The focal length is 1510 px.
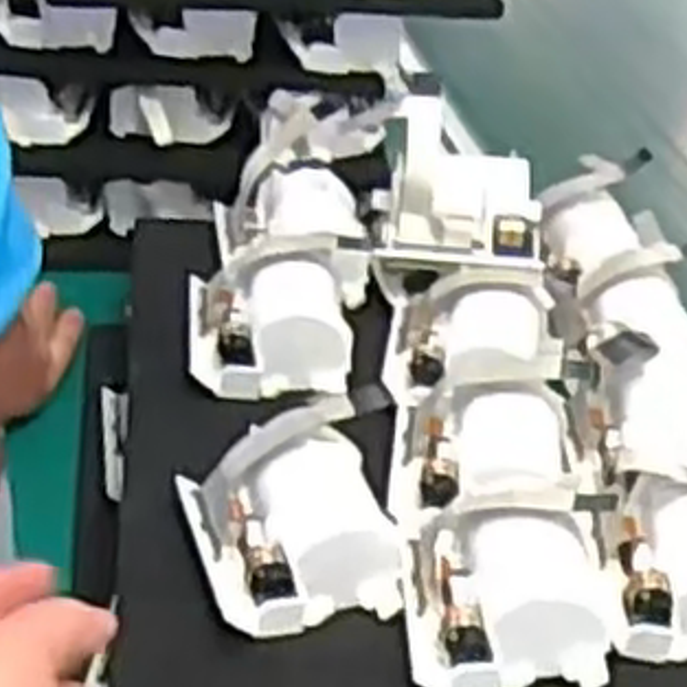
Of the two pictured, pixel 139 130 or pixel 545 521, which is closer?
pixel 545 521

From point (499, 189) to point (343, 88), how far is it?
18.5cm

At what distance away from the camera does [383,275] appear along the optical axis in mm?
746

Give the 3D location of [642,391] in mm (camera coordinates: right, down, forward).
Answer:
(128, 21, 640)

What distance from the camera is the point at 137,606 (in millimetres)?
552

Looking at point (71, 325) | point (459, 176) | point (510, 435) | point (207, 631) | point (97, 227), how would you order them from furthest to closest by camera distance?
point (97, 227) → point (71, 325) → point (459, 176) → point (510, 435) → point (207, 631)

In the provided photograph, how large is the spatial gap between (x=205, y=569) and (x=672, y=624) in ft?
0.567

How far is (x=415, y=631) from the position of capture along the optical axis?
1.788 ft

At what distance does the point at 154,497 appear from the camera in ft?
2.022

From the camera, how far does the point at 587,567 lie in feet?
1.834

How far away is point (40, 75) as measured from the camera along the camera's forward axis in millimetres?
847

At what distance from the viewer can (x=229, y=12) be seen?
0.857 meters

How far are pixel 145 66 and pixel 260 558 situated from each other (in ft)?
1.295

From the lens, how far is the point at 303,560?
21.91 inches

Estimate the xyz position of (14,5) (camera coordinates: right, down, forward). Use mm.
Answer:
(-181, -186, 839)

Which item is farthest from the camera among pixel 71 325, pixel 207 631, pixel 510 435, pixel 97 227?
pixel 97 227

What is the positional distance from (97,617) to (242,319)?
0.230 meters

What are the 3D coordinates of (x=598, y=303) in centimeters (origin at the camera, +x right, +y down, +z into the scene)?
(12.1, -1.9, 71.0)

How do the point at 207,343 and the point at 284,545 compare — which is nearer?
the point at 284,545

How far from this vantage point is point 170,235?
2.541 feet

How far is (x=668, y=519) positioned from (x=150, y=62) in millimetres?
429

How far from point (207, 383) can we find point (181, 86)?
0.258 metres
